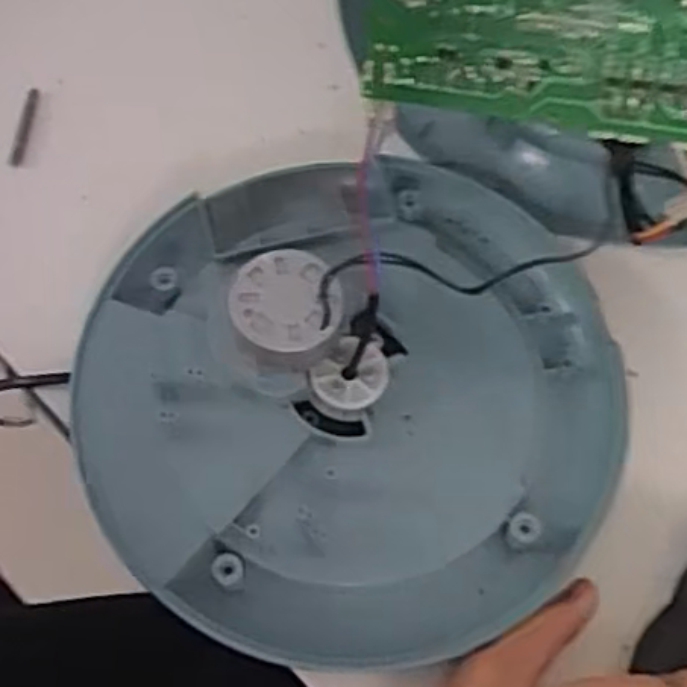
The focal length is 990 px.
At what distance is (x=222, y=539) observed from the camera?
410 mm

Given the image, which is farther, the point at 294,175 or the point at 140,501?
the point at 294,175

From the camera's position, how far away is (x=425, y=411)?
442mm

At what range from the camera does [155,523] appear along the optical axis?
0.41m

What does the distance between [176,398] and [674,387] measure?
0.756 ft

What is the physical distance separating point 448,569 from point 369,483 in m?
0.05

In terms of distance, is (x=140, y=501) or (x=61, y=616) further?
(x=61, y=616)

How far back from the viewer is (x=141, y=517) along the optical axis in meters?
0.41

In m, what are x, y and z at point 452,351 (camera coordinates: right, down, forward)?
(0.050, 0.003, 0.457)

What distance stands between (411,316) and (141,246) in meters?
0.13

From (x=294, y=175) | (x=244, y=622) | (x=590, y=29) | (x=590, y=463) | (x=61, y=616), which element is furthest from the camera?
(x=61, y=616)

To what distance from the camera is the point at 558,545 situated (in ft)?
1.40

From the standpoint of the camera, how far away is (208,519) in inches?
16.21

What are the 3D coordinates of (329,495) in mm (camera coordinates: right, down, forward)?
(-6, 65, 423)

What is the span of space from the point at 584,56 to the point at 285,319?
0.15 meters

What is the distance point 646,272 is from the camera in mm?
490

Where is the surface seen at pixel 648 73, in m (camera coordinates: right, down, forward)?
(0.107, -0.095, 0.356)

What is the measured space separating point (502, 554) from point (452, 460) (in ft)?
0.15

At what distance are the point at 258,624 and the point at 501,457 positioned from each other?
0.420 feet

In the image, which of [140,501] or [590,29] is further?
[140,501]

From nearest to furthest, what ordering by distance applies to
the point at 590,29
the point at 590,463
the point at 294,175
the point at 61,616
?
the point at 590,29 → the point at 590,463 → the point at 294,175 → the point at 61,616

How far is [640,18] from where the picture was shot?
0.35 meters

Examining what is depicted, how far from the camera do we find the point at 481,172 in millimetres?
494
